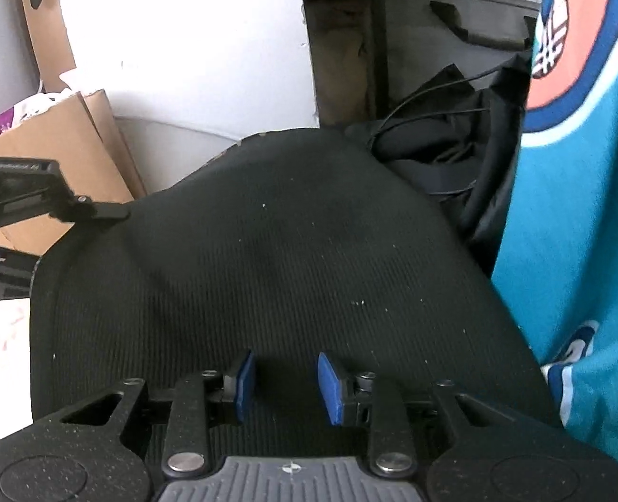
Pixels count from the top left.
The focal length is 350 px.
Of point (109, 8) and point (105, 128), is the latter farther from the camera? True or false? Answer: true
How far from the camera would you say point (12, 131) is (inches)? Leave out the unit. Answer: 9.6
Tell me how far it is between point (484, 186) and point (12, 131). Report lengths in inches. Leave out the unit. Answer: 16.5
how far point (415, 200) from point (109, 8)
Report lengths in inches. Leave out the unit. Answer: 11.7
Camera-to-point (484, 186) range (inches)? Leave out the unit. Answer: 8.6
